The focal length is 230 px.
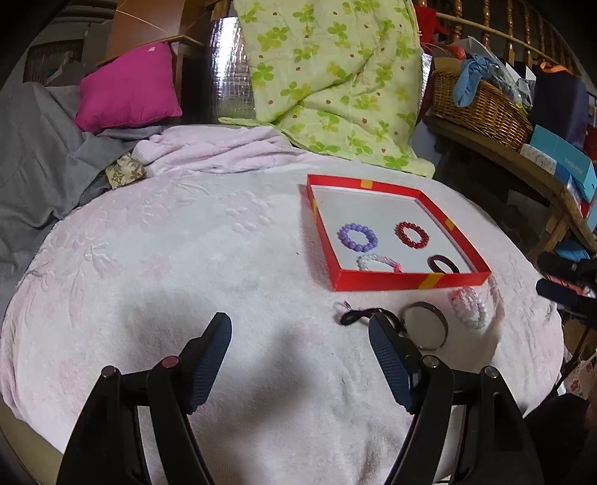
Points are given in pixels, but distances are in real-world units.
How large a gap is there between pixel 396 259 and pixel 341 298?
10.8cm

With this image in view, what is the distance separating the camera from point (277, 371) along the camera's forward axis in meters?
0.173

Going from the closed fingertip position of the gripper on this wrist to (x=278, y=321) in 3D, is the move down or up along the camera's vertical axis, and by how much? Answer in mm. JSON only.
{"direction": "down", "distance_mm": 27}

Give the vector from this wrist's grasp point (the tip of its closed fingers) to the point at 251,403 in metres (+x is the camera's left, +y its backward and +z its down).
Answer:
(0.036, -0.020, 0.081)

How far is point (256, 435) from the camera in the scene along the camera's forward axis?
0.132 meters

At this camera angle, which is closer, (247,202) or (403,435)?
(403,435)

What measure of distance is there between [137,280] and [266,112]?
82.5 centimetres

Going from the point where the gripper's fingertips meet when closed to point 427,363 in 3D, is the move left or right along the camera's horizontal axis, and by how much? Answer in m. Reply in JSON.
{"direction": "right", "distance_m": 0.048}

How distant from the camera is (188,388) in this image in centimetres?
6.2

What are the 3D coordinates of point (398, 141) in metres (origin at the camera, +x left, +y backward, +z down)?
(-0.439, -0.844, -0.499)

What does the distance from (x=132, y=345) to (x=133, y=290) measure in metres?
0.069

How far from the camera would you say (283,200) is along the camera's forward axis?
0.386m

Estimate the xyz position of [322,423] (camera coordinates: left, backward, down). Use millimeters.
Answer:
(-19, -144, 131)

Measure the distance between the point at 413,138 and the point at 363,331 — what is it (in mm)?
1143

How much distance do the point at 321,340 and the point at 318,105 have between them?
887mm

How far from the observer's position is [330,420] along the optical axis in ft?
0.480

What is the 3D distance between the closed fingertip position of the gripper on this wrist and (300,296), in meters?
0.105

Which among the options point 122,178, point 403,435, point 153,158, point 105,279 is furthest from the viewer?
point 153,158

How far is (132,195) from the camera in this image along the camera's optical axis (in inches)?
14.70

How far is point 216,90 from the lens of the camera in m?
0.796

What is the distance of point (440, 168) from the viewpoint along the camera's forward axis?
103.9 centimetres

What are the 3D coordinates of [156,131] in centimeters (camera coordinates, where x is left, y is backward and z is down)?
(42.2, -51.3, -37.2)

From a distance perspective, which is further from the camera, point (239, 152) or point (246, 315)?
point (239, 152)

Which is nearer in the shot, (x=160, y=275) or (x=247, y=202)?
(x=160, y=275)

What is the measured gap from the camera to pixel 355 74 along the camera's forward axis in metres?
0.730

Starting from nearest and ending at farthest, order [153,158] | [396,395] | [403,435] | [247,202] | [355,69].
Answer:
[396,395] < [403,435] < [247,202] < [153,158] < [355,69]

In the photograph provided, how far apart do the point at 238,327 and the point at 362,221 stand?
25.3cm
